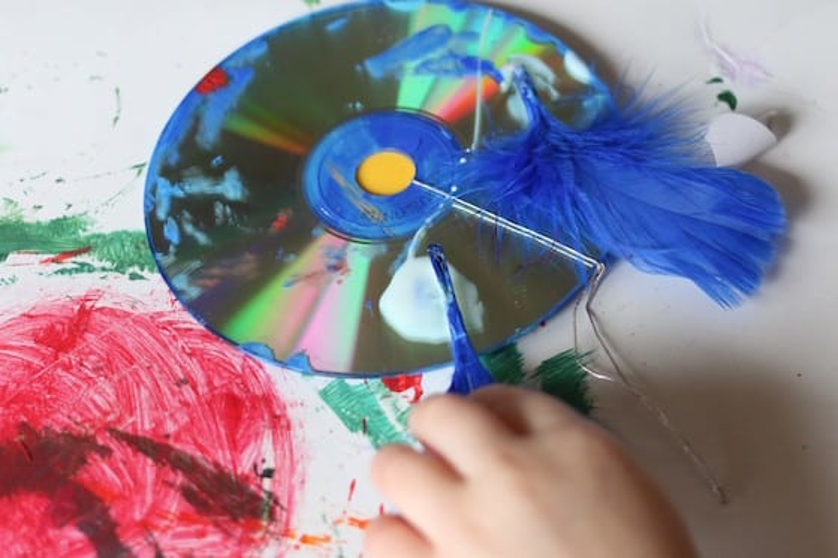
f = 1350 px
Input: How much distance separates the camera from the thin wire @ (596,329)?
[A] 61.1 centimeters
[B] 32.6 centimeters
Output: [B]
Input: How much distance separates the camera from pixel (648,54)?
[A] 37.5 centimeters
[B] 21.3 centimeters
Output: [A]
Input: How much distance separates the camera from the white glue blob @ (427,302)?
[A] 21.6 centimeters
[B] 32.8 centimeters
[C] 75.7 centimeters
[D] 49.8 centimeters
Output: [B]
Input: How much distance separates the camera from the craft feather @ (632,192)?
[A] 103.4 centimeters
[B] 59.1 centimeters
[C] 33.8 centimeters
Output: [C]
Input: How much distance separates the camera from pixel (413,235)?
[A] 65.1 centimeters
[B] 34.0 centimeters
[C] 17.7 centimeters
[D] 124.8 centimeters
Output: [B]
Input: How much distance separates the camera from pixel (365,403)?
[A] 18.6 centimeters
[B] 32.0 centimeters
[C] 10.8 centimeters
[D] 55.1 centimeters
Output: [B]
